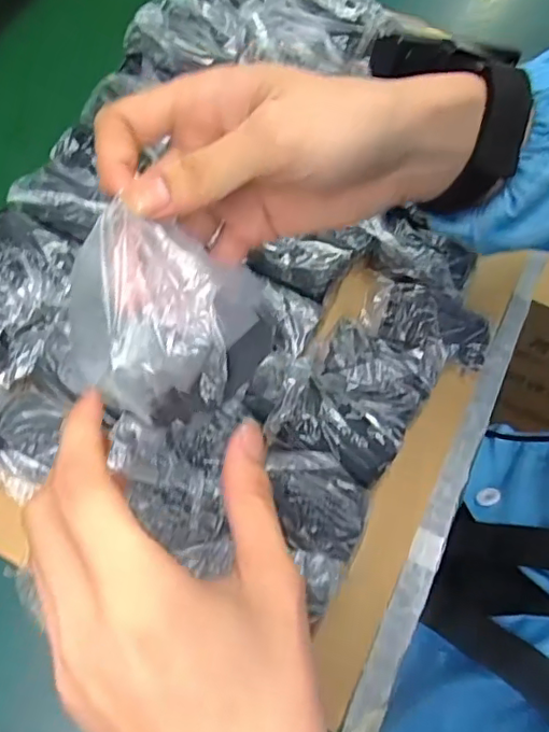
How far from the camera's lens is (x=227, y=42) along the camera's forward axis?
0.460 meters

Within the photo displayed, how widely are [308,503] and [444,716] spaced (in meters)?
0.207

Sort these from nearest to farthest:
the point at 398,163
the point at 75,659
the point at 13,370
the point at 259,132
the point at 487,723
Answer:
the point at 75,659 < the point at 259,132 < the point at 398,163 < the point at 13,370 < the point at 487,723

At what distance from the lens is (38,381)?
1.219 ft

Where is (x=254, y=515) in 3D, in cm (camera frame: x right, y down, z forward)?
(-0.8, 5.4, 22.5)

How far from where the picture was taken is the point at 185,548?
34.1 centimetres

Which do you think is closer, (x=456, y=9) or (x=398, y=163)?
(x=398, y=163)

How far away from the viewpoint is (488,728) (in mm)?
417

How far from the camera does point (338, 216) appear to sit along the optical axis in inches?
10.93

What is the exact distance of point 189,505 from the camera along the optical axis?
1.155ft

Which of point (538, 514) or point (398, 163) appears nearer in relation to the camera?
point (398, 163)

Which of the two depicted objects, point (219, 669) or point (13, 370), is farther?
point (13, 370)

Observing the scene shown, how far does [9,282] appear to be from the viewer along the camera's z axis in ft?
1.249

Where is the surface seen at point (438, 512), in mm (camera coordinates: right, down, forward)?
(103, 92, 392)

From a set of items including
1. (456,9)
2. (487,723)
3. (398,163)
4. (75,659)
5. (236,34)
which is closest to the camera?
(75,659)

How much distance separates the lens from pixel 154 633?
182 millimetres

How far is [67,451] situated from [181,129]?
0.134 meters

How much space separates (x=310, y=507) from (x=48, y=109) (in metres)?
1.454

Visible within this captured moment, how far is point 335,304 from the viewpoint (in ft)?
1.387

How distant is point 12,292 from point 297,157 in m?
0.237

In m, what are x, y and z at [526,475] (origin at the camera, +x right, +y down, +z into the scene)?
(0.217, 0.092, 0.536)

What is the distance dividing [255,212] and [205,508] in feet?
0.574

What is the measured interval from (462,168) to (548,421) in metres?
0.657
